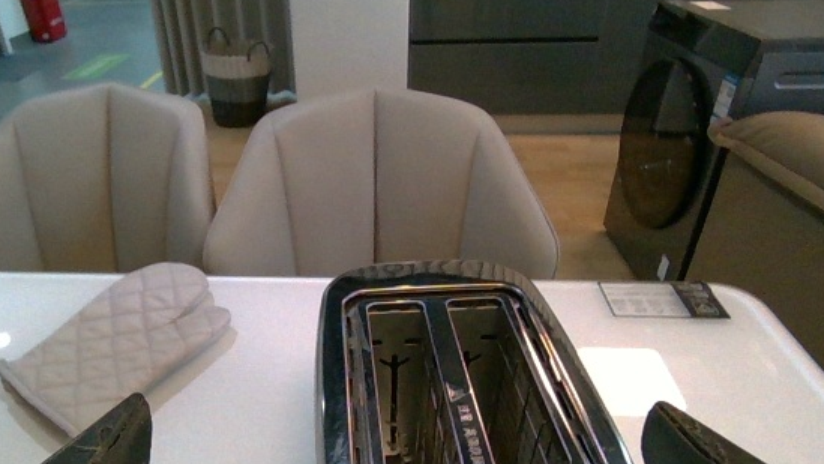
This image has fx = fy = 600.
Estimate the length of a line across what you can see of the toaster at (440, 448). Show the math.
True size ~ 15.5 cm
Edge pixels: (317, 448), (628, 448)
Size in the image = 628 - 317 = 311 px
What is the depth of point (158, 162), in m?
0.935
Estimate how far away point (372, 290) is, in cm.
41.5
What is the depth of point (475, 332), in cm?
42.2
